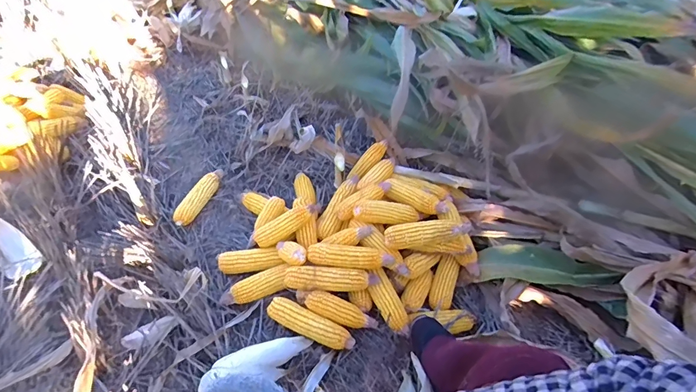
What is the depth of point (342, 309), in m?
0.91
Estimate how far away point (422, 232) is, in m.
0.95
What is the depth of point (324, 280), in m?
0.92
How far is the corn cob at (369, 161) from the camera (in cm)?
126.4
